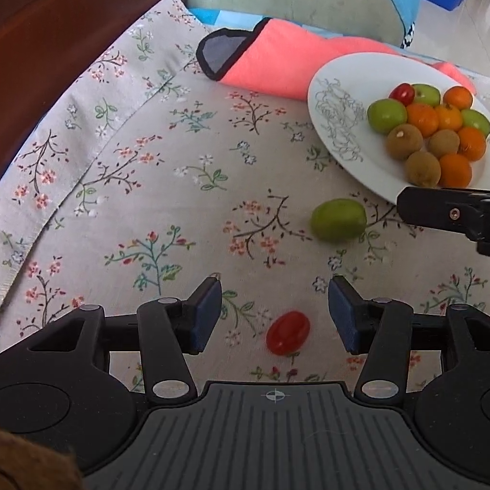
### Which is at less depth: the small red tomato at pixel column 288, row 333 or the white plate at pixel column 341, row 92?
the small red tomato

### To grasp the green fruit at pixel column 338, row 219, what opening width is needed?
3.5 cm

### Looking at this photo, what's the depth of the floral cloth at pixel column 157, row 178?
24.8 cm

